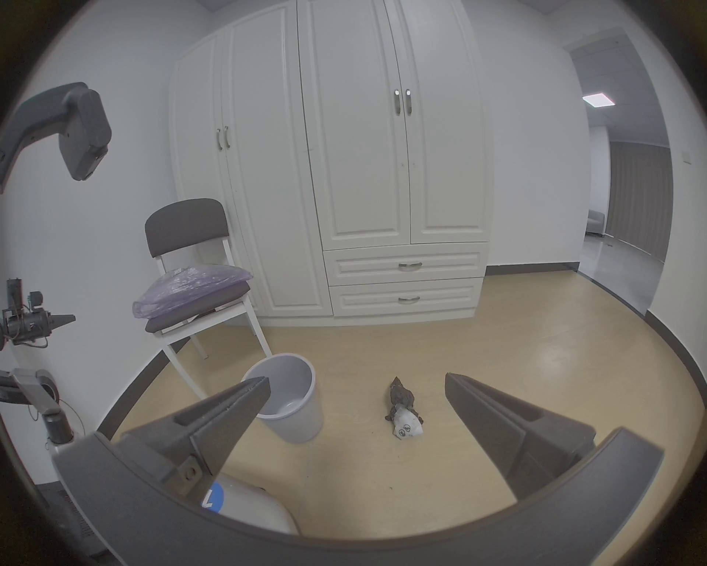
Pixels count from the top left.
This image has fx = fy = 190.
**Question:** Answer this for the image: pixel (292, 197) closer to the camera than pixel (520, 248)?
**Answer:** yep

**Question:** How far off is pixel (443, 217) from whoever took this picture?
**Answer:** 75.9 centimetres

**Question:** Let me know the depth of pixel (387, 194).
**Answer:** 73.8 centimetres

**Question:** What's the range from the camera to pixel (342, 200)?
**Answer:** 76.3 centimetres

**Question:** Estimate depth: pixel (204, 376).
**Answer:** 74.8 centimetres

